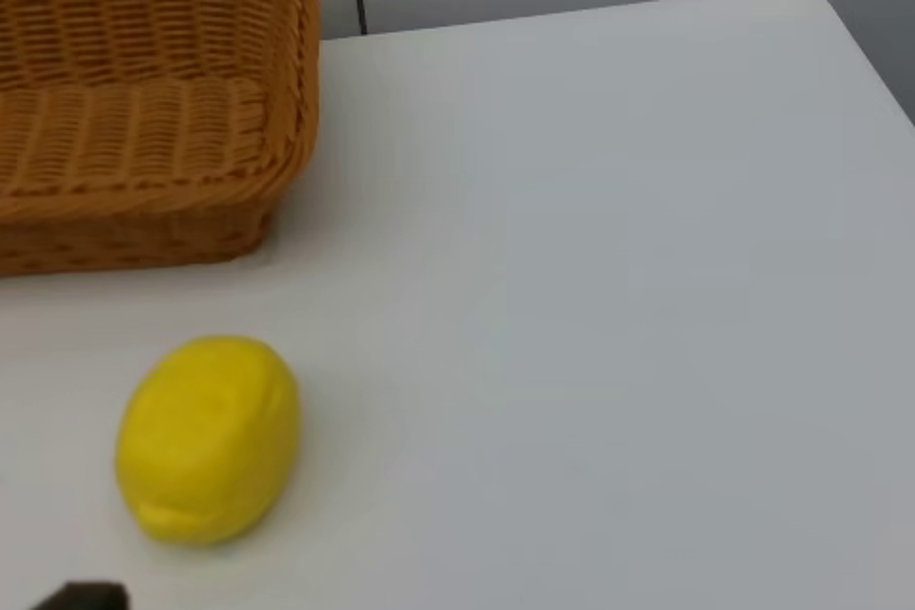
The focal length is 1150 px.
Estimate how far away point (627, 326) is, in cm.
51.0
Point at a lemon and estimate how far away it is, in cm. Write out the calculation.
Pixel: (205, 438)
Opposite edges: (208, 337), (208, 544)
Apparent span = 544 - 337 = 207 px
Actual span ≈ 7.8 cm
Distance = focal length · actual span / apparent span = 1150 · 7.8 / 207 = 43.3 cm
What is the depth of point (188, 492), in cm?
39.7
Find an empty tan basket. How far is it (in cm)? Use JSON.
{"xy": [88, 123], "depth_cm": 61.7}
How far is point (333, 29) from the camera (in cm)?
71.8
